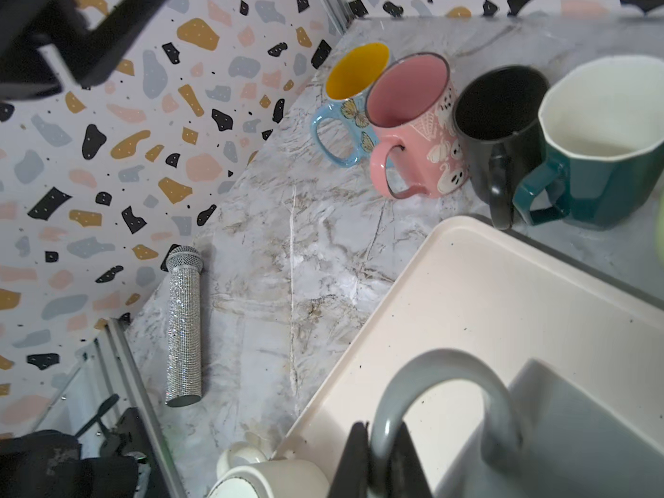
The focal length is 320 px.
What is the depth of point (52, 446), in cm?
32.6
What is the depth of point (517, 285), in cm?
29.9
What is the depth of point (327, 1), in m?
0.65
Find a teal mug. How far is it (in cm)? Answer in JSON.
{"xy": [615, 112], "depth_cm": 23.9}
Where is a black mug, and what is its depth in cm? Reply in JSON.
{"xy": [495, 112], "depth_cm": 32.0}
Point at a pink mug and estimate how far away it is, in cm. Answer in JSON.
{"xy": [412, 95], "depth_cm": 34.6}
